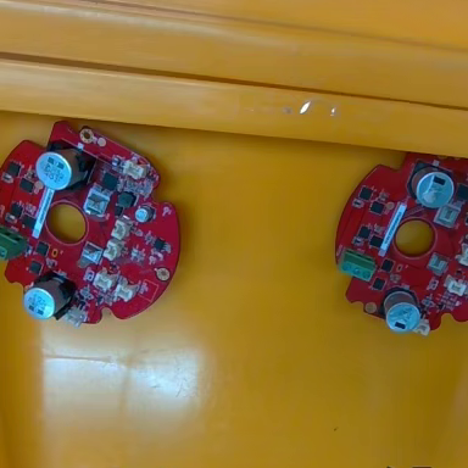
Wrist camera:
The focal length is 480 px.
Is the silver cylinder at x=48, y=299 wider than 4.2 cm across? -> Nope.
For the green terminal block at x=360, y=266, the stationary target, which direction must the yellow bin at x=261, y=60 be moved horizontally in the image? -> right
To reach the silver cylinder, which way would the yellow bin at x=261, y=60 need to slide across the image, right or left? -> left
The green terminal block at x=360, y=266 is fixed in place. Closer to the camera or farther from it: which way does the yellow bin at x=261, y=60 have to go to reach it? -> farther
